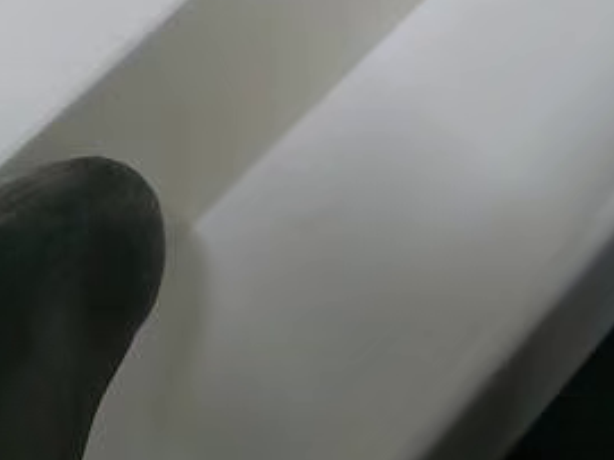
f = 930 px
**Give the depth of the surface at (581,420) relative to the camera. Give it in millimeters. Tell me briefly.**
The range from the camera to the surface at (581,420) is 95 millimetres.

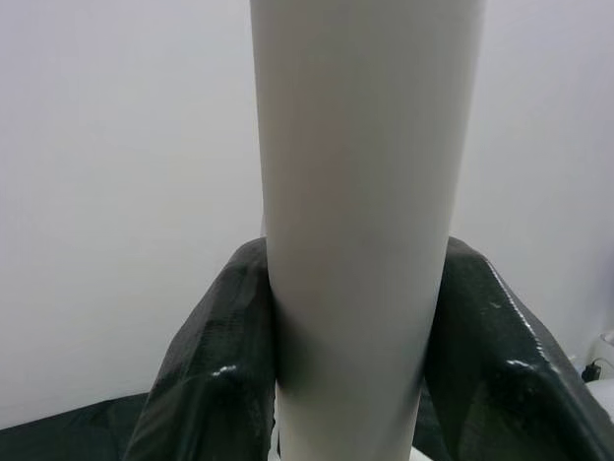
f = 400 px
**Give the depth of the surface at (437,332) relative to the camera. Give it in millimeters. Tell me briefly.**
The range from the camera to the surface at (437,332) is 72 millimetres.

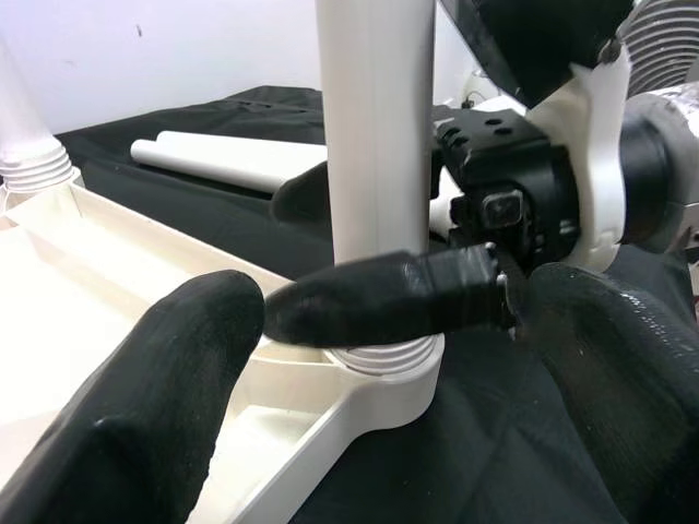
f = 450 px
**Give the depth of the surface at (490,263) relative to the camera. Give it in millimeters. Tell me briefly.**
The range from the camera to the surface at (490,263) is 121 millimetres.

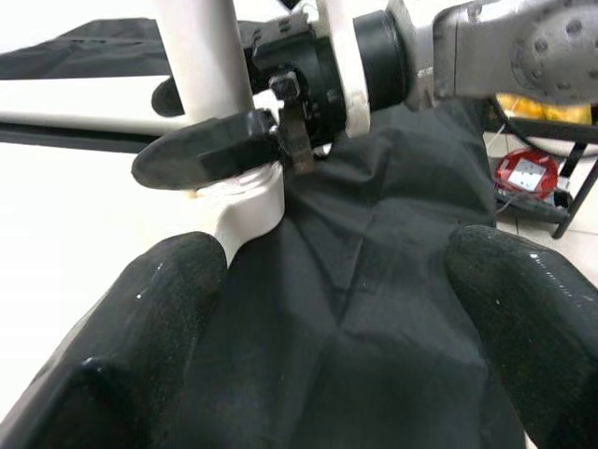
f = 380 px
**Give the depth of the surface at (265,173) relative to the camera. Give it in millimeters. Tell me briefly.**
The range from the camera to the surface at (265,173) is 211 millimetres.

